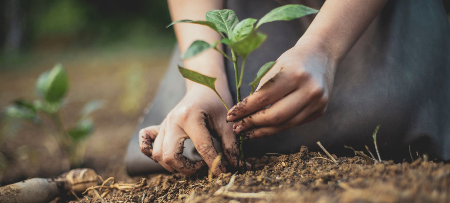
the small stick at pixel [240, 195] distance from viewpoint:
357 millimeters
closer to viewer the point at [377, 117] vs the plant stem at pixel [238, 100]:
The plant stem at pixel [238, 100]
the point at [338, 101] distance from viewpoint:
566 millimeters
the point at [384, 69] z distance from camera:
553 millimeters
